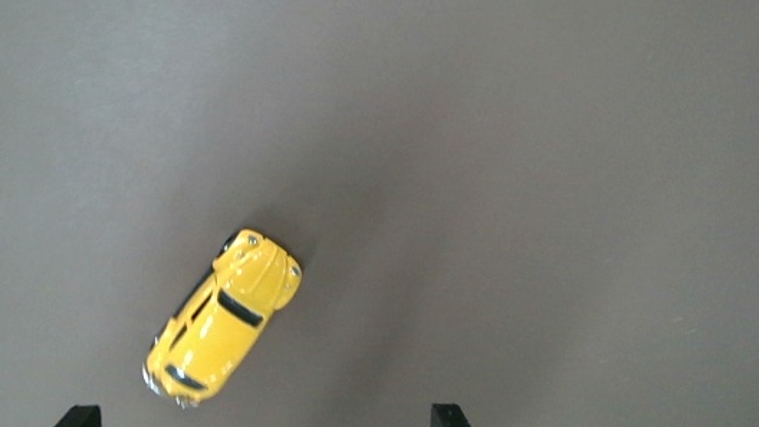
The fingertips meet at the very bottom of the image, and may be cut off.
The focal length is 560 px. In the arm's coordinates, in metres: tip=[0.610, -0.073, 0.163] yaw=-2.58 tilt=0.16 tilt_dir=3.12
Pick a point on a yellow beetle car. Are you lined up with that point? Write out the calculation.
Yellow beetle car: at (252, 279)
Where the gripper would land: (248, 268)
Error right in the image ≈ 0.002 m
Error up in the image ≈ -0.006 m
Image right, in the arm's axes = (cos(yaw), sin(yaw)) = (cos(-2.58), sin(-2.58)) = (-0.846, -0.533)
Image up, in the arm's axes = (-sin(yaw), cos(yaw)) = (0.533, -0.846)
Move = error right · image right + error up · image up = 0.002 · (-0.846, -0.533) + (-0.006) · (0.533, -0.846) = (-0.005, 0.004) m
Goal = tip + move = (0.610, -0.073) + (-0.005, 0.004) = (0.605, -0.069) m
Distance to move = √((-0.005)² + 0.004²) = 0.006 m
Lined up (within 0.02 m)? 0.006 < 0.02, so yes
